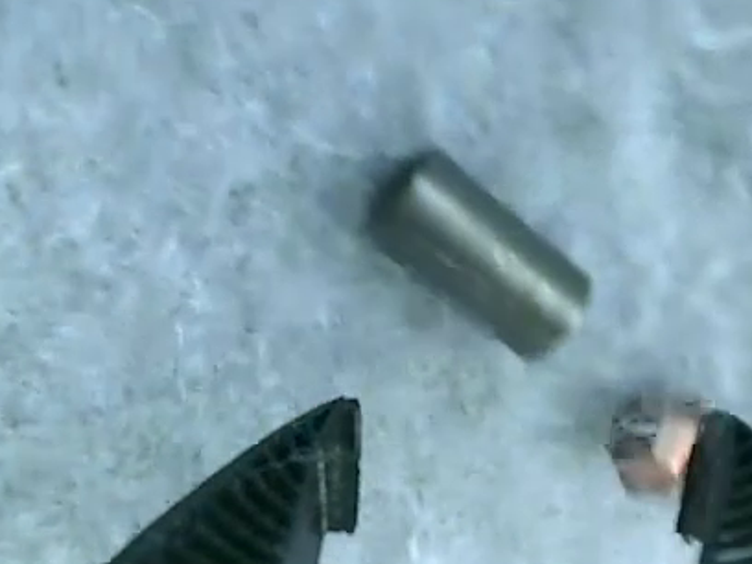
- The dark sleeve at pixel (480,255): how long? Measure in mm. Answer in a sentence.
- The length of the dark sleeve at pixel (480,255) is about 40 millimetres.
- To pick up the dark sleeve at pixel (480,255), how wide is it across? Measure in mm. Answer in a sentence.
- The dark sleeve at pixel (480,255) has a width of 17 millimetres.
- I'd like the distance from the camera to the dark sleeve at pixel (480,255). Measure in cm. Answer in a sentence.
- Seen from the camera, the dark sleeve at pixel (480,255) lies at a depth of 12.7 centimetres.
